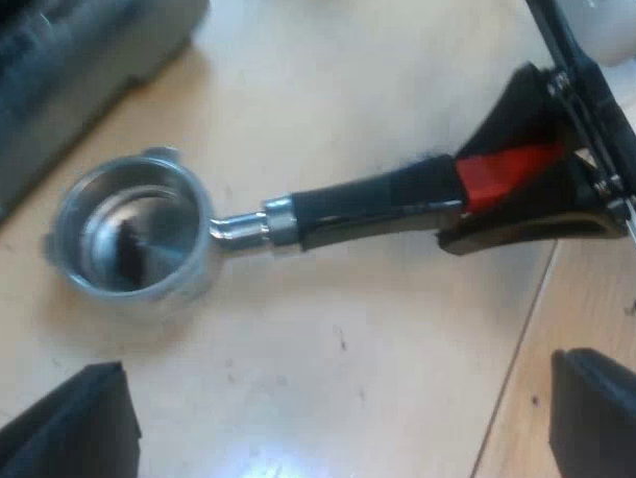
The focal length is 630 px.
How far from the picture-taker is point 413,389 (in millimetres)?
303

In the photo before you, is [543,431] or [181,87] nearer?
[543,431]

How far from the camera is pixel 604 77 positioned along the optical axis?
22.9 cm

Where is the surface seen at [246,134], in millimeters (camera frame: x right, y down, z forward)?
(-40, -59, 361)

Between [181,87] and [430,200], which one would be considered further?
[181,87]

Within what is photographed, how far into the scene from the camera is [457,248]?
0.293 metres

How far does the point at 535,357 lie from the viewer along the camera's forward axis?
1.062ft

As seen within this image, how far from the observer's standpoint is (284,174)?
35.2cm

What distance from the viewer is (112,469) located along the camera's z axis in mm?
108

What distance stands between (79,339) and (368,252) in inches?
5.84

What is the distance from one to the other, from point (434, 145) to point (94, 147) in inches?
7.60

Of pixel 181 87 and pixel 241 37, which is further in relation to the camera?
pixel 241 37

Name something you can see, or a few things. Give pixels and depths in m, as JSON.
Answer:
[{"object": "whole holder", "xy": [139, 235], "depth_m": 0.272}, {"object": "wooden table", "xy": [399, 388], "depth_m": 0.302}, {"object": "espresso machine", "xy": [66, 65], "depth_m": 0.296}]

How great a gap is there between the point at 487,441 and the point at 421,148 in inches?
6.77

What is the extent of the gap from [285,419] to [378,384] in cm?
4.8

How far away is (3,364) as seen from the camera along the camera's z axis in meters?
0.273

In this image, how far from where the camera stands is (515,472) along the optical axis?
0.292 m

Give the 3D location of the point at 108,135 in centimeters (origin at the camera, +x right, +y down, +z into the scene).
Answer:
(-11.2, -5.5, 34.3)
